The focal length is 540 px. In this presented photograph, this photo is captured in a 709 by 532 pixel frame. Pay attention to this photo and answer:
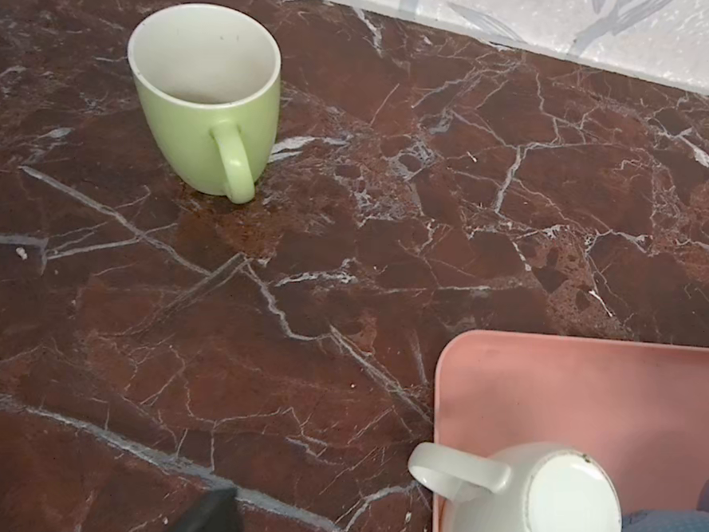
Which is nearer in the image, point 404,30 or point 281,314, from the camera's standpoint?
point 281,314

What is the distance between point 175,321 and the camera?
0.390 m

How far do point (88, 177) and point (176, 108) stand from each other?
0.395ft

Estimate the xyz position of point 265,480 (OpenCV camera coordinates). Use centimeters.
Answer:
(-4.6, 11.6, 35.2)

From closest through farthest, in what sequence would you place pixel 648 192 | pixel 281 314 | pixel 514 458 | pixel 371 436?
pixel 514 458 < pixel 371 436 < pixel 281 314 < pixel 648 192

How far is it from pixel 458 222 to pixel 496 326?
0.294 feet

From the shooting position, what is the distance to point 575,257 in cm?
44.2

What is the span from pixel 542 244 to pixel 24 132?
386mm

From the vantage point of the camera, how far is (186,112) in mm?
341

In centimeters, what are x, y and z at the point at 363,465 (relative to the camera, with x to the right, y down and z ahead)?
(1.0, 11.6, 35.8)

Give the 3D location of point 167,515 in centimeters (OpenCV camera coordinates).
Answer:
(-9.3, 12.5, 34.2)

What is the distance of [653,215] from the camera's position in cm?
47.2

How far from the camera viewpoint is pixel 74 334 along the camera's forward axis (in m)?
0.381

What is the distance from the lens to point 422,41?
0.538 m

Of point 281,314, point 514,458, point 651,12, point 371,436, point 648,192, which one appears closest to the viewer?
point 514,458

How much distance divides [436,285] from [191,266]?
0.553 ft

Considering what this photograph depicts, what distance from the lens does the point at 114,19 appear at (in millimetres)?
497

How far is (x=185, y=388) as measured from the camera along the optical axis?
372 mm

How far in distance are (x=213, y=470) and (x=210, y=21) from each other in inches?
10.26

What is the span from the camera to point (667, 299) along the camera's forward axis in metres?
0.432

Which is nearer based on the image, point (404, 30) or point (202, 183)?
point (202, 183)

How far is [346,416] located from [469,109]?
29.1 centimetres

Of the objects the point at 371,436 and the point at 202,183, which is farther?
the point at 202,183
